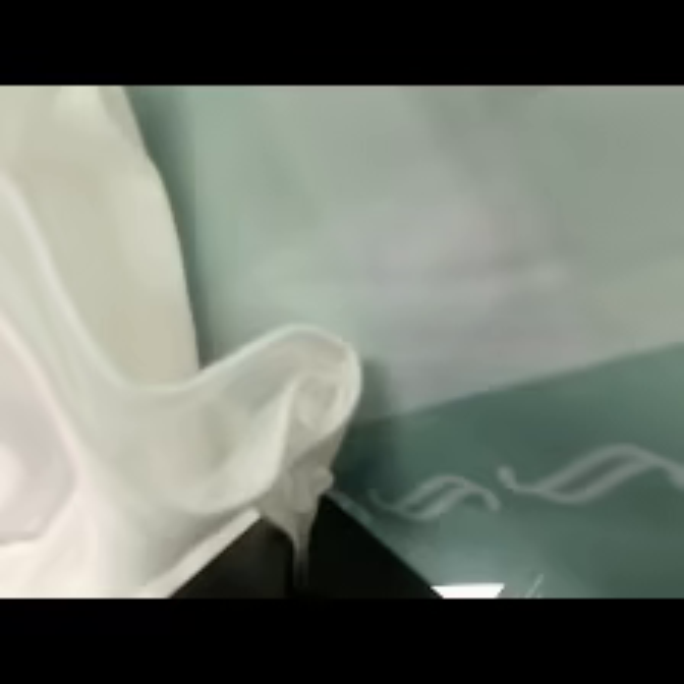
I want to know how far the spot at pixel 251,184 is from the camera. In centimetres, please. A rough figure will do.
15
